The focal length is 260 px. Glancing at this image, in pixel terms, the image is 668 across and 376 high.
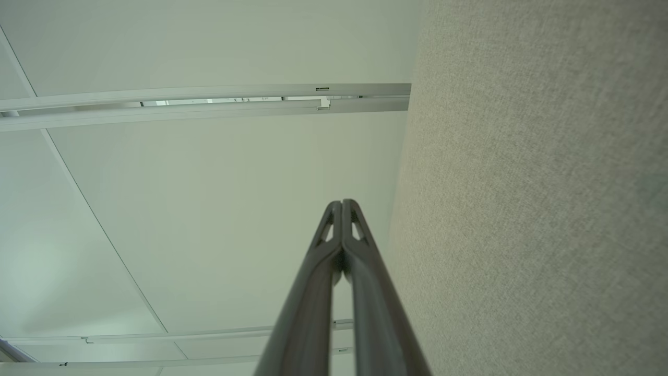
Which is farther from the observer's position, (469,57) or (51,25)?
(51,25)

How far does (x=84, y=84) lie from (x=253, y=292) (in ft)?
2.582

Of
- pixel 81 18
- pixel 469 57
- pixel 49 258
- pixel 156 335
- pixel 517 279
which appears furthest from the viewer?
pixel 156 335

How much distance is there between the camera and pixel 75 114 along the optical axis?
2.021ft

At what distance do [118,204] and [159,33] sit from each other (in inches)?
19.57

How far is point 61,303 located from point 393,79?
1417mm

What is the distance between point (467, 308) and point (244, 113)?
61.0 centimetres

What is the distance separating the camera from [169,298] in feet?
3.069

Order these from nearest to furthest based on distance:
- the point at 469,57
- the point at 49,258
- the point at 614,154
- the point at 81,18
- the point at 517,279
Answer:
1. the point at 614,154
2. the point at 517,279
3. the point at 469,57
4. the point at 81,18
5. the point at 49,258

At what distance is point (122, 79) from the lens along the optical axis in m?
0.595

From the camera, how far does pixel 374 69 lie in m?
0.610

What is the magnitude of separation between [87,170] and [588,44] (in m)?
0.977

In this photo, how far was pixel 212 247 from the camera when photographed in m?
0.829

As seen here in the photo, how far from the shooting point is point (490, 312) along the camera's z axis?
18.9 centimetres

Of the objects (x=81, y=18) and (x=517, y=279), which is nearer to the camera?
(x=517, y=279)

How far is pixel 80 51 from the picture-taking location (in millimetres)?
562

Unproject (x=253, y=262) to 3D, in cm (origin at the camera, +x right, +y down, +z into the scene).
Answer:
(-26.6, 25.4, 86.9)

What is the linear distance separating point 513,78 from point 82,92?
86.8cm

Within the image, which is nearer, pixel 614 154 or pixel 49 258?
pixel 614 154

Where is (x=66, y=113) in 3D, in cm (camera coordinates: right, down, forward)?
(-66.7, -18.7, 61.4)

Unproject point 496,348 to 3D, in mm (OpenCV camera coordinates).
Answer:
(122, 119, 184)

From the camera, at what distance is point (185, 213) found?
2.507ft

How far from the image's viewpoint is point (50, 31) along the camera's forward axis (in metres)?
0.539
